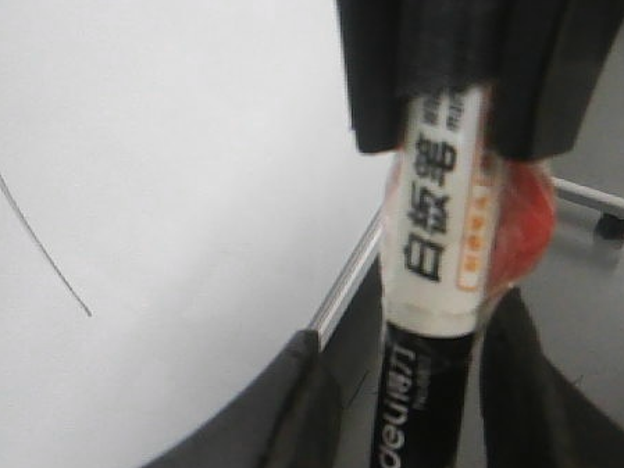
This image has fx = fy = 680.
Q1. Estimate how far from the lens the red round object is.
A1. about 4.2 inches

